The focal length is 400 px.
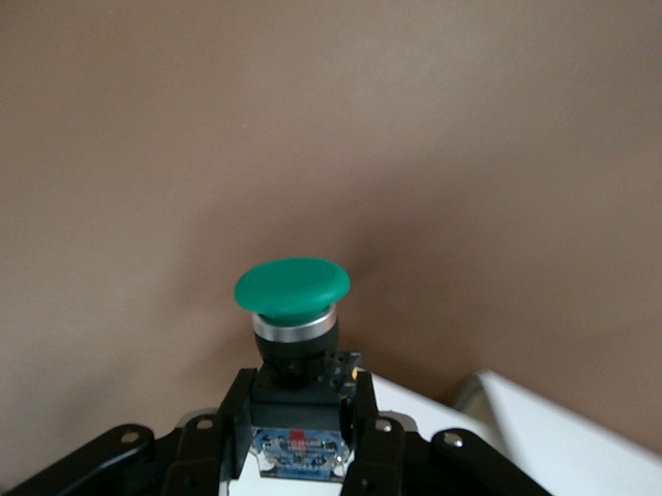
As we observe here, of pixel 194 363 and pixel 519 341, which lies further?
pixel 194 363

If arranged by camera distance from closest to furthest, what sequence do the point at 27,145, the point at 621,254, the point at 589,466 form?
1. the point at 589,466
2. the point at 621,254
3. the point at 27,145

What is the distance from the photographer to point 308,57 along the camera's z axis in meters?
0.348

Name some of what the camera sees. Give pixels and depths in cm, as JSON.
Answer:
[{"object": "drawer", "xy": [547, 430], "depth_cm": 34.3}, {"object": "green cap", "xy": [292, 287], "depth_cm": 13.4}]

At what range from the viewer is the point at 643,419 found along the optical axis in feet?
1.308

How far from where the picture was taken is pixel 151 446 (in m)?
0.110

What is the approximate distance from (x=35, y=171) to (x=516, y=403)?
20.67 inches

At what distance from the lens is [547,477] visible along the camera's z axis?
0.275 metres

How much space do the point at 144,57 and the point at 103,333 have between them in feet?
0.975

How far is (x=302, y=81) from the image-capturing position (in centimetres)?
35.4

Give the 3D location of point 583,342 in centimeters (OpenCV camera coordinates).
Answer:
(24.3, 9.1, 38.6)

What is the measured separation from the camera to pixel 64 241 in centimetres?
42.5

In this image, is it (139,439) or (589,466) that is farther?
(589,466)

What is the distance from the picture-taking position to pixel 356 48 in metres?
0.342

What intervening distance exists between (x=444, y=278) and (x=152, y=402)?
0.362m

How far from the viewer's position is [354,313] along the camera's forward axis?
407 mm

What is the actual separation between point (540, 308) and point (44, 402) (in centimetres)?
57.6

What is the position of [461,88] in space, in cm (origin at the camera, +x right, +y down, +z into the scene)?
(10.9, -13.8, 34.0)
